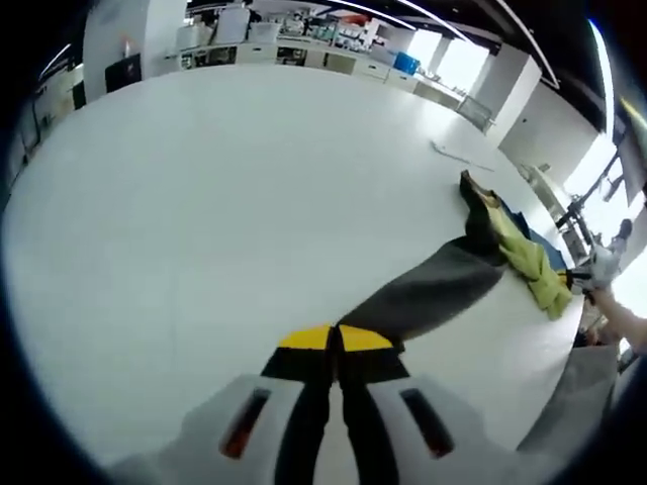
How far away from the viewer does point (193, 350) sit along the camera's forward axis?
0.12 meters

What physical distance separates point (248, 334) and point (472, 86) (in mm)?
5838

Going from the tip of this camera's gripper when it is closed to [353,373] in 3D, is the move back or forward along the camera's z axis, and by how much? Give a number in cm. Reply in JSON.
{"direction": "back", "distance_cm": 5.4}

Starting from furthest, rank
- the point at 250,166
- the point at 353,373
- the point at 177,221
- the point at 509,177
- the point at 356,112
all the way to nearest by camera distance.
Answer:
the point at 509,177
the point at 356,112
the point at 250,166
the point at 177,221
the point at 353,373

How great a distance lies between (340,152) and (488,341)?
326 millimetres

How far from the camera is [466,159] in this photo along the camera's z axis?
46.0cm

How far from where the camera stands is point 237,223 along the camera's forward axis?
0.621 ft

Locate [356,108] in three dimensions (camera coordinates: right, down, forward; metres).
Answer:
(0.055, -0.300, 0.431)

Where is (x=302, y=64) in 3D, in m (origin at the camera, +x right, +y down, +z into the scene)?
(-0.633, -3.641, 3.360)

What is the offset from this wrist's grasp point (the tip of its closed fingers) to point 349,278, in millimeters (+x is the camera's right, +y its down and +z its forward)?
(17, -14, 64)

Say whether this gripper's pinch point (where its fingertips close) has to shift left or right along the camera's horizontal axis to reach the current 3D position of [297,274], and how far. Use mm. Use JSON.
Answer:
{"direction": "left", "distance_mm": 27}

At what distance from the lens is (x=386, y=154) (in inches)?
13.12

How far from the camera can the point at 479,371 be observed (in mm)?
157

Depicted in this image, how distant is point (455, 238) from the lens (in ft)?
0.84

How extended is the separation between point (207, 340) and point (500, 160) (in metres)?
1.05

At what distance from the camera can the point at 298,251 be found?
0.626 feet

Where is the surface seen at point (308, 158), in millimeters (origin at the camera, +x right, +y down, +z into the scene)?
(-32, -107, 272)

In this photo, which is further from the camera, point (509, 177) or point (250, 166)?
point (509, 177)

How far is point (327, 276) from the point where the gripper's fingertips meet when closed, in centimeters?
6.2

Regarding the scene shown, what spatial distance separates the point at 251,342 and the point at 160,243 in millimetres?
128

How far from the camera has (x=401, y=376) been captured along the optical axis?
0.07 m

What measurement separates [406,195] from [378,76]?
2278 millimetres

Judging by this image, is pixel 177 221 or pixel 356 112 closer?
pixel 177 221

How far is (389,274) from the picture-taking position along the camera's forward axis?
201 mm

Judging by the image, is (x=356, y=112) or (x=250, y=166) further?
(x=356, y=112)

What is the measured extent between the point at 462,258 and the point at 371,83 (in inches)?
30.67

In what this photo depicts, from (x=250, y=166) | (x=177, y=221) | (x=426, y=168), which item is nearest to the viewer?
(x=177, y=221)
